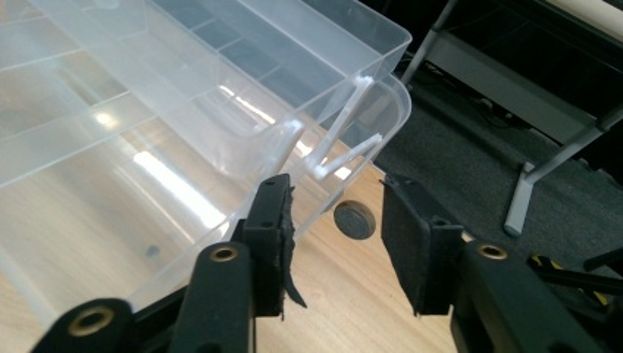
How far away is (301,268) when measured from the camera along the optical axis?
30.5 centimetres

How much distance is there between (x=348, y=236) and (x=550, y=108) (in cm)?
136.1

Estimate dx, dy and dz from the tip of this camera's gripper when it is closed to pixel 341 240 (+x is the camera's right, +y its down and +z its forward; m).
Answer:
(0.023, 0.060, 0.222)

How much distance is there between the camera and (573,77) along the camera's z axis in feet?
4.630

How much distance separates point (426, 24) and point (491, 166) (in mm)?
818

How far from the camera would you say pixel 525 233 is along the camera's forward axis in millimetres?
1316

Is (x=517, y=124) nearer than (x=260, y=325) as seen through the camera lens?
No

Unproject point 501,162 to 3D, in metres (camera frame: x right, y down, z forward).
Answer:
(0.933, -0.067, 1.553)

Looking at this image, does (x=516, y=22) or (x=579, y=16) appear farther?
(x=516, y=22)

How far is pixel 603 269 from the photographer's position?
40.62 inches

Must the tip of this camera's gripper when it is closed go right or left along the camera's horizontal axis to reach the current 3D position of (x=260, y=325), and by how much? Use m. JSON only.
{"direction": "left", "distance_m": 0.051}

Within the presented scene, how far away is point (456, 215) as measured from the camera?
128.1 centimetres

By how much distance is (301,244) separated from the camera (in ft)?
1.047

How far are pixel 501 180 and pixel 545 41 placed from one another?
0.626 m

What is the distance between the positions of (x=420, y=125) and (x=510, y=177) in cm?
48.2

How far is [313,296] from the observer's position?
11.49 inches

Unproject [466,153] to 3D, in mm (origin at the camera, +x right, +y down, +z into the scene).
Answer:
(746, -109, 1527)

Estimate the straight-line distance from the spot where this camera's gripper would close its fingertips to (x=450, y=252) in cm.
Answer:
4.6

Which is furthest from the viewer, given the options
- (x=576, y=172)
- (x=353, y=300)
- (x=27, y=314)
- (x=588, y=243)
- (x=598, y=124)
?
(x=576, y=172)

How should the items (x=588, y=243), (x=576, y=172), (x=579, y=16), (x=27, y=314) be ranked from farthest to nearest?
1. (x=576, y=172)
2. (x=588, y=243)
3. (x=579, y=16)
4. (x=27, y=314)

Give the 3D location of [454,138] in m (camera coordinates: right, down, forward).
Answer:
(0.710, -0.184, 1.573)

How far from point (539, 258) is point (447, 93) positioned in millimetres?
978

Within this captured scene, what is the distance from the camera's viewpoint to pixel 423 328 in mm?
301

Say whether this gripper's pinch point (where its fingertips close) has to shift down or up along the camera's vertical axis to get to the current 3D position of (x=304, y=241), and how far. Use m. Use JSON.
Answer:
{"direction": "down", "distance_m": 0.059}

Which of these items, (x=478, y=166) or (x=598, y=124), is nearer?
(x=598, y=124)

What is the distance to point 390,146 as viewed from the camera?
1426mm

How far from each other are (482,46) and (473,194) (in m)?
0.701
